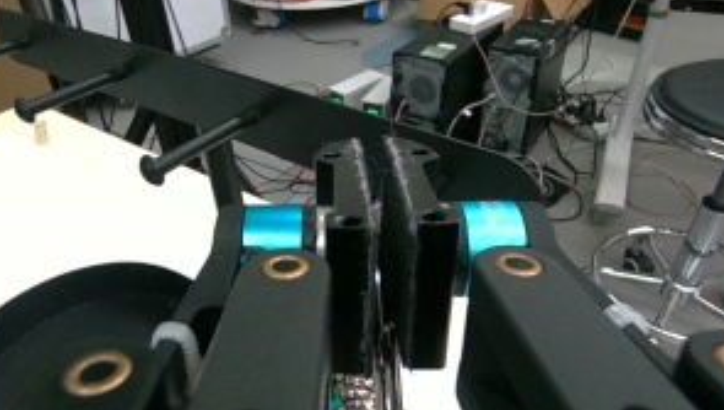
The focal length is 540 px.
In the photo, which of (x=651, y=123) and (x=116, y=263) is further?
(x=651, y=123)

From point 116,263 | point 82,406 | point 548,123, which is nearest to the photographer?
point 82,406

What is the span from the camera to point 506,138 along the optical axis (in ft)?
5.385

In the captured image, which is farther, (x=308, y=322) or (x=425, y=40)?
(x=425, y=40)

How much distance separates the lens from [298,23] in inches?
110.06

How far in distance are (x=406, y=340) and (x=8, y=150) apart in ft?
1.869

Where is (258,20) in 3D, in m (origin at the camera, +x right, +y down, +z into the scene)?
(-0.538, -0.955, 2.754)

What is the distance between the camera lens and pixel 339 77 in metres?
2.189

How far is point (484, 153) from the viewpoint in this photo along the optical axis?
135 mm

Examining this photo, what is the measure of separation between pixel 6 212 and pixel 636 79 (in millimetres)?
1516

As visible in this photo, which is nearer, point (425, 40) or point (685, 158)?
point (425, 40)

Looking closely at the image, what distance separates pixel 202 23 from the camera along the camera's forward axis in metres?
2.197

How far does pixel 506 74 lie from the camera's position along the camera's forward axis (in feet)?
5.096

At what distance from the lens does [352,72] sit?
2231mm

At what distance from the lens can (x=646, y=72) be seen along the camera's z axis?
1469mm

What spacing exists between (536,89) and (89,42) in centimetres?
149.9

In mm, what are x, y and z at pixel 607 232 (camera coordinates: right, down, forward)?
(627, 70, 1408)

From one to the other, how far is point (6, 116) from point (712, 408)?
2.405ft

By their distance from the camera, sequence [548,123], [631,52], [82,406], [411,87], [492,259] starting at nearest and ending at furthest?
[82,406] → [492,259] → [411,87] → [548,123] → [631,52]

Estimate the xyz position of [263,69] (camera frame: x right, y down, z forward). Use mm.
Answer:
(-424, -578, 2277)

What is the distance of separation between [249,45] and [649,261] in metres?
1.993

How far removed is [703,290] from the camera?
1169 millimetres

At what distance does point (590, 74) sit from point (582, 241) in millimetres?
1029
